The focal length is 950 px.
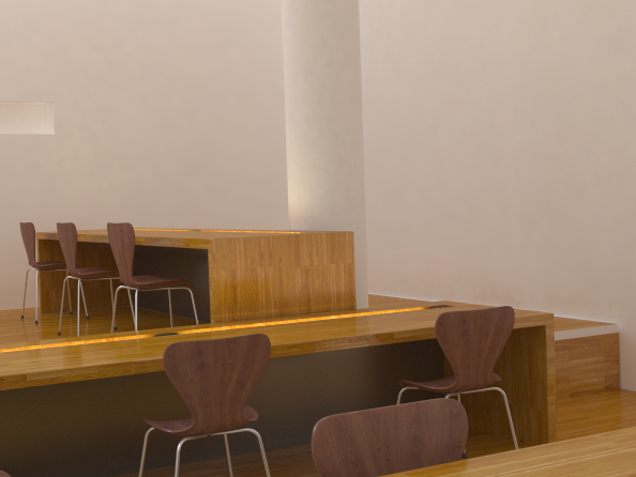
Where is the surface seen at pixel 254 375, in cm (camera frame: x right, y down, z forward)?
(-22, 46, 320)

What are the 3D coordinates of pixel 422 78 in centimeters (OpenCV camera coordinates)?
(76, -117, 702)

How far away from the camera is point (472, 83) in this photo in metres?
6.54

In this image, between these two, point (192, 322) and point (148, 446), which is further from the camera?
point (192, 322)

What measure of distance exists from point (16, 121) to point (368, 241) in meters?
3.02

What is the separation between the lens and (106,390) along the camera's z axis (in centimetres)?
396

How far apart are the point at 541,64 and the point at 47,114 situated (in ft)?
13.0

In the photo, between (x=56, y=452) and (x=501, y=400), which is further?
(x=501, y=400)

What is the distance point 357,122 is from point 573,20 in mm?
1570

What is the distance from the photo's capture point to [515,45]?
6170 millimetres

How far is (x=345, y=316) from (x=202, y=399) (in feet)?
4.68

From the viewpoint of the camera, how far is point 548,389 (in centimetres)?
425

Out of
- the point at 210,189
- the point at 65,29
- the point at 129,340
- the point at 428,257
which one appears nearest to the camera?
the point at 129,340

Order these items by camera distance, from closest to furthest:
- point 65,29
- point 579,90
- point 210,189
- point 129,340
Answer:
point 129,340, point 579,90, point 65,29, point 210,189

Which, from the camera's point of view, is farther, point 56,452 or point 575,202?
point 575,202

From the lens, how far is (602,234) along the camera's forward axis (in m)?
5.63

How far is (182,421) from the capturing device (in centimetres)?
333

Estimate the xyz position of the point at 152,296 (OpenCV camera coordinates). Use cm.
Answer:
(-123, 43, 697)

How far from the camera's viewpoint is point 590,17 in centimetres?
563

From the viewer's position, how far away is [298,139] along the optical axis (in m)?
5.14

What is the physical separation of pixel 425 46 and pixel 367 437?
536 cm

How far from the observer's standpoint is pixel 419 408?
6.70 feet

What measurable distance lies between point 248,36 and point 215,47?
347 mm
